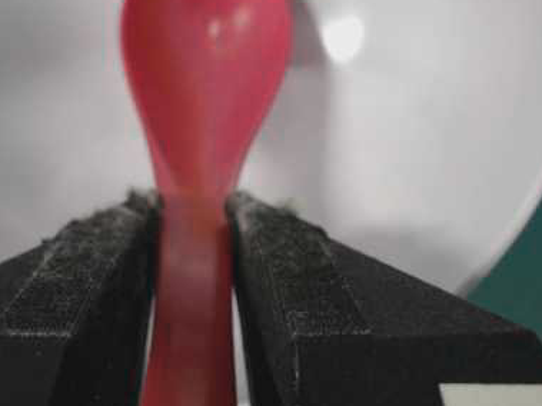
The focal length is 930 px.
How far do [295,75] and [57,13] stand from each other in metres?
0.059

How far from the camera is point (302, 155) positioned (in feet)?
0.730

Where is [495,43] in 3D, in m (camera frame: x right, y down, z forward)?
(0.045, -0.032, 0.191)

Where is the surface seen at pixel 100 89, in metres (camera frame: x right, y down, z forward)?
(-0.042, -0.028, 0.226)

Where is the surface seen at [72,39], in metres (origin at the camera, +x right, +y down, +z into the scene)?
(-0.049, -0.040, 0.224)

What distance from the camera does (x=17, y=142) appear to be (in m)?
0.216

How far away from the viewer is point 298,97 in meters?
0.221

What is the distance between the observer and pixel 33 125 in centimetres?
21.9

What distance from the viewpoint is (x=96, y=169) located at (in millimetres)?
223

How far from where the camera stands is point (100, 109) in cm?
22.6

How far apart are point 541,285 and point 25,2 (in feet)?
0.478

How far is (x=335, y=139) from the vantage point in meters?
0.219

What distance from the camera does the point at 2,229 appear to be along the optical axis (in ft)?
0.688

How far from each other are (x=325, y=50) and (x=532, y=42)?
0.177 ft

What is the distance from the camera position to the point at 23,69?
0.719 ft
